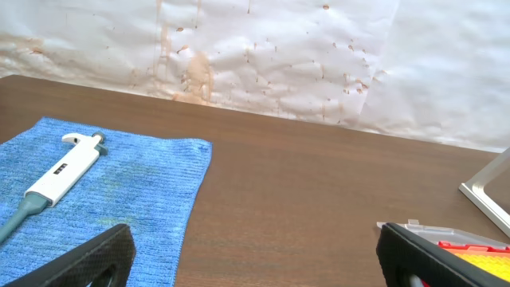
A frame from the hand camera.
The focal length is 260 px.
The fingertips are 0.172m off the tabletop.
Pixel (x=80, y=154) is 0.023m above the tabletop.
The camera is 0.251m above the tabletop.
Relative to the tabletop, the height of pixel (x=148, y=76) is 0.044m.
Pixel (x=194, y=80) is 0.053m above the tabletop.
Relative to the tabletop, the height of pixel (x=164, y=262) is 0.000m.
